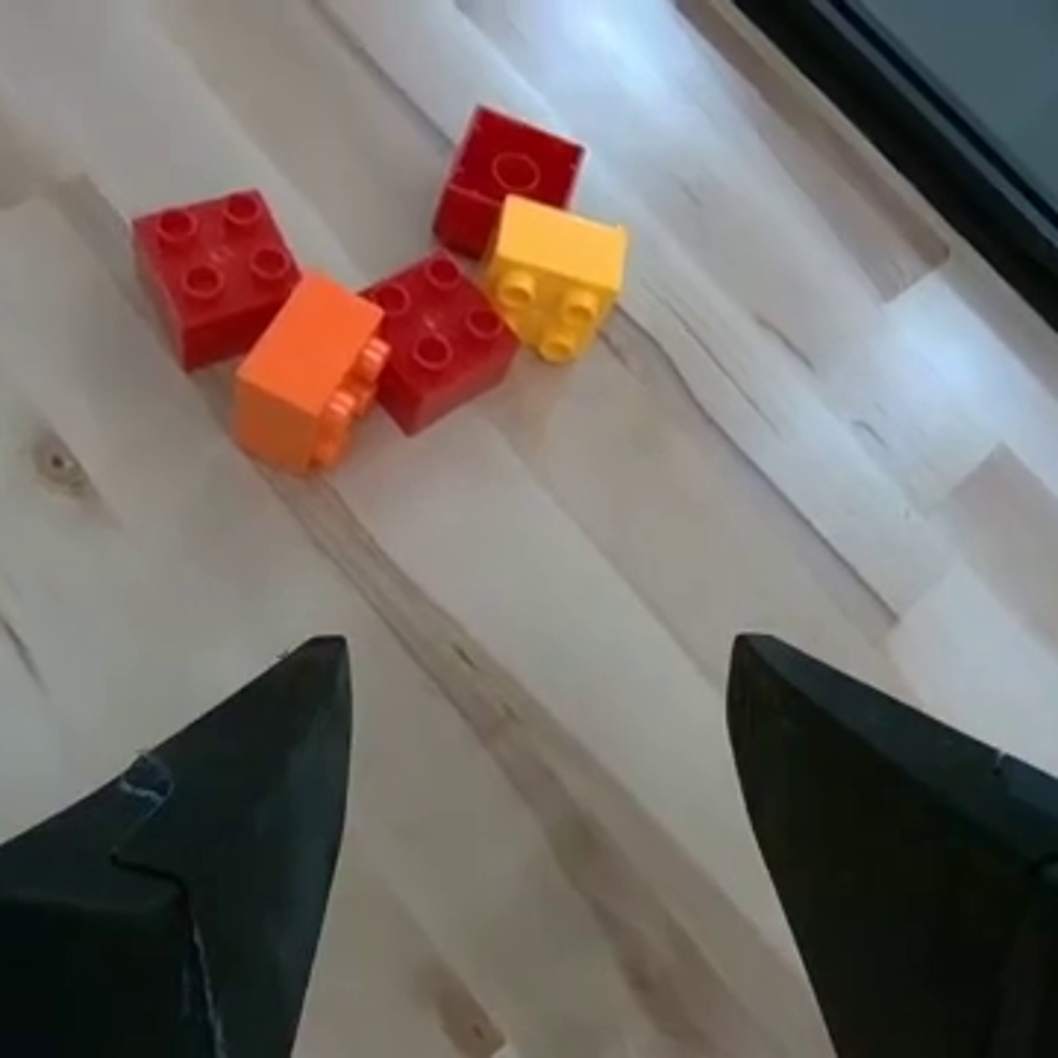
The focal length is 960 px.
Someone meant to say 'the left one' of the yellow cube at (556,251) and the small orange block at (315,362), as the camera sees them, but said 'the right one' by mistake. Which did they intend, the yellow cube at (556,251) or the small orange block at (315,362)? Answer: The small orange block
Tapping the yellow cube at (556,251) on its right side as the camera sees it: will that move the yellow cube at (556,251) away from the small orange block at (315,362)? Answer: No
